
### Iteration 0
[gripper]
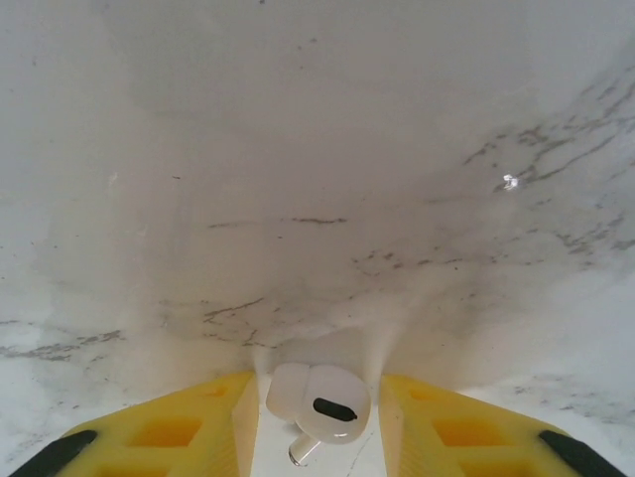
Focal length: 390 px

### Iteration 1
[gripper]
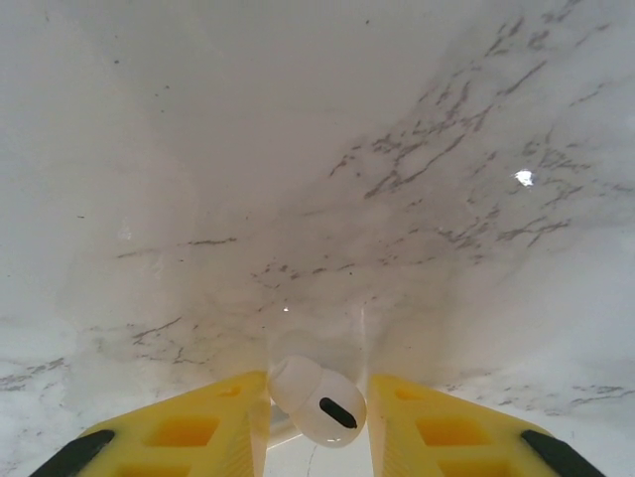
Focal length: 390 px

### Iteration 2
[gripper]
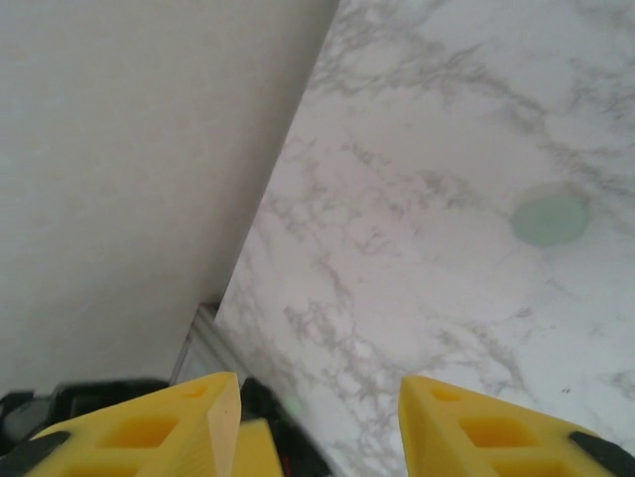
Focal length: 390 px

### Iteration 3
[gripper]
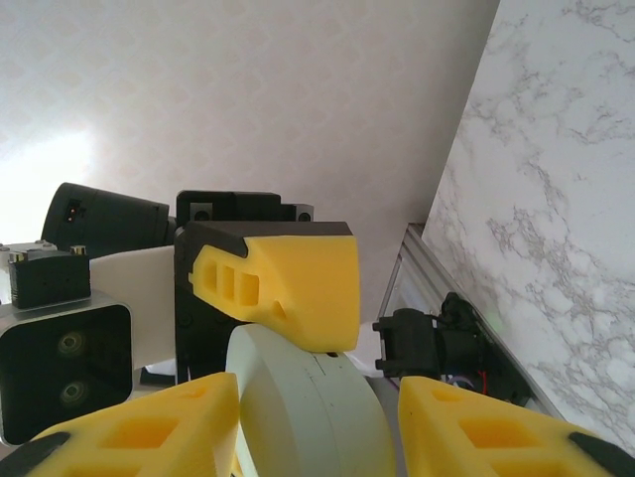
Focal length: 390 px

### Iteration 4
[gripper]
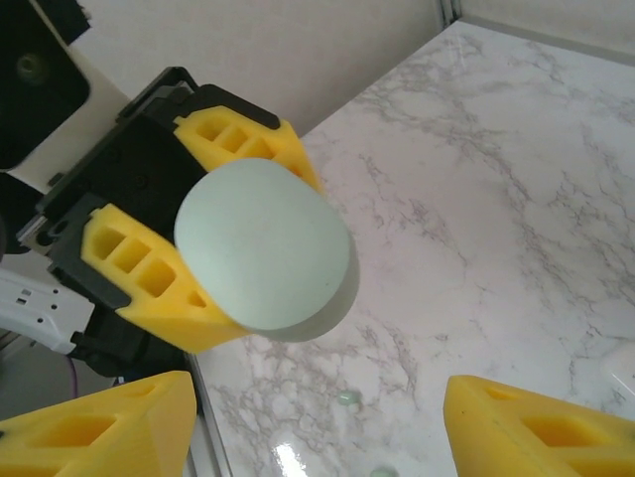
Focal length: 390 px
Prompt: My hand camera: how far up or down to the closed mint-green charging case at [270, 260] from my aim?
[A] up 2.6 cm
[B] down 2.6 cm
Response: A

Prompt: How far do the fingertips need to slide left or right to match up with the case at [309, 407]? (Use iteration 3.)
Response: left 0.2 cm

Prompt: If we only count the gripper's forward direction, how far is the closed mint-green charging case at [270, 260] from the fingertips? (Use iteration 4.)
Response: 1.7 cm

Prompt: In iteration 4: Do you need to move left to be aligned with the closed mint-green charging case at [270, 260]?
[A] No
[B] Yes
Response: B

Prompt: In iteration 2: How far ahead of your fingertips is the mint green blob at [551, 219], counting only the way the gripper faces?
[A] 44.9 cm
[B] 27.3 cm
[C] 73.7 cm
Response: B

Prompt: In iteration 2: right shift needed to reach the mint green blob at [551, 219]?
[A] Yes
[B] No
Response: A

